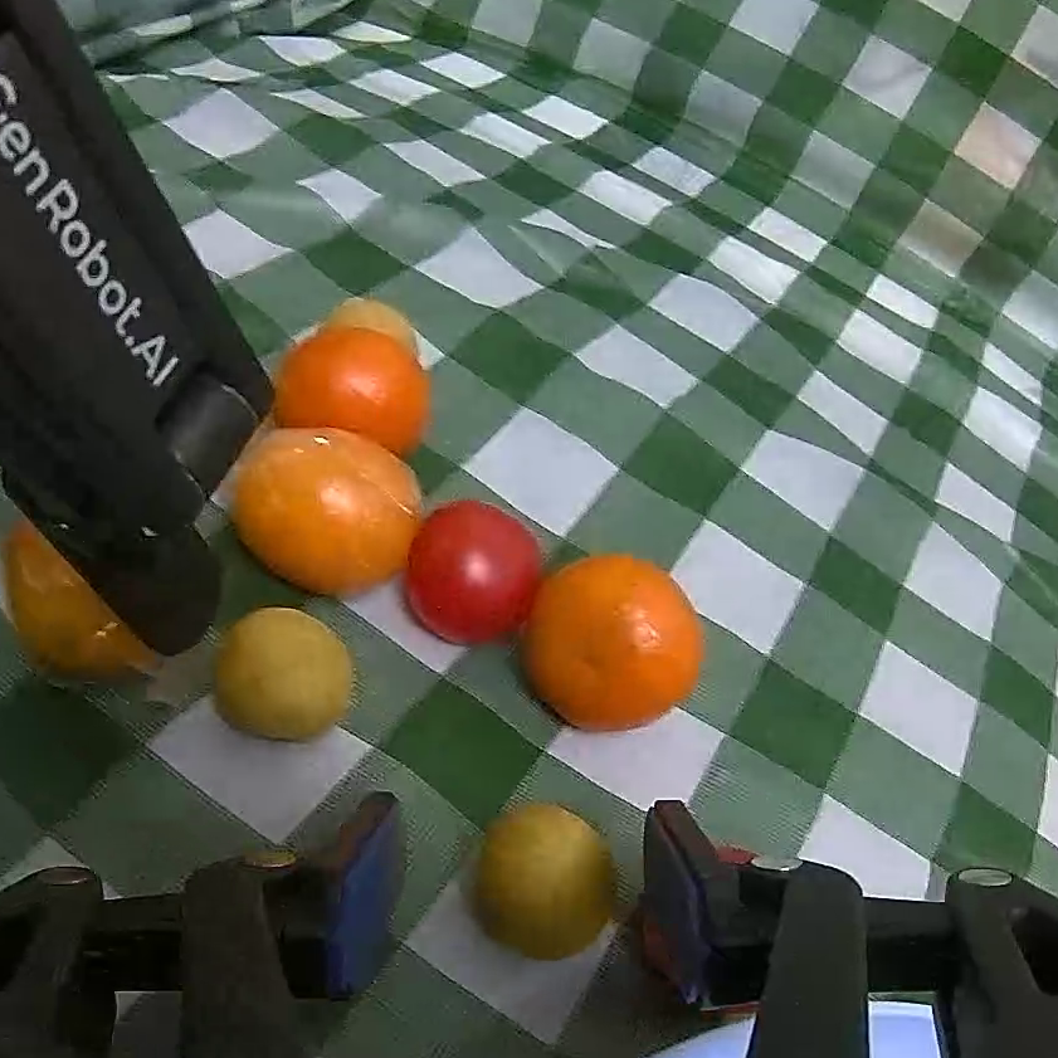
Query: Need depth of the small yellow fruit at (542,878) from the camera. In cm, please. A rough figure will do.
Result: about 16 centimeters
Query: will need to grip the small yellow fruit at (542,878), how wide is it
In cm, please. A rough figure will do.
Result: about 3 centimeters
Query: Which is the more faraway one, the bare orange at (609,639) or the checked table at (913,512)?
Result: the checked table
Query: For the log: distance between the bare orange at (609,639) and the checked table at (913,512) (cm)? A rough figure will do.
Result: about 15 centimeters
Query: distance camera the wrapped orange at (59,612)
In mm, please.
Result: about 154 millimeters
